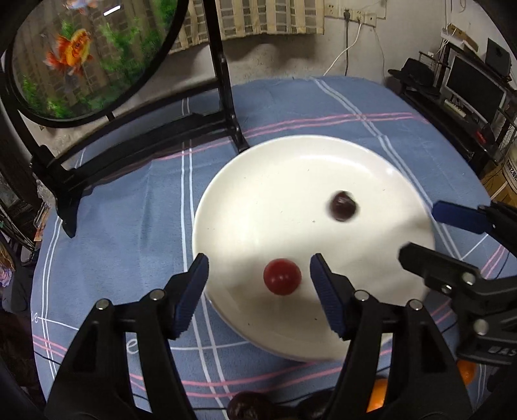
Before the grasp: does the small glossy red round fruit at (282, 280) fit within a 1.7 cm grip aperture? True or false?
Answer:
False
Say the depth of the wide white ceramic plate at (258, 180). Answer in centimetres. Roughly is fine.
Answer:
24
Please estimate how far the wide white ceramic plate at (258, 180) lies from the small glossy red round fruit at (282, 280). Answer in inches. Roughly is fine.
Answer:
5
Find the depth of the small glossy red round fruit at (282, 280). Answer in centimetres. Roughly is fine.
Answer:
16
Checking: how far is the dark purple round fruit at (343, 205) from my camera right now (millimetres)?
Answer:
193
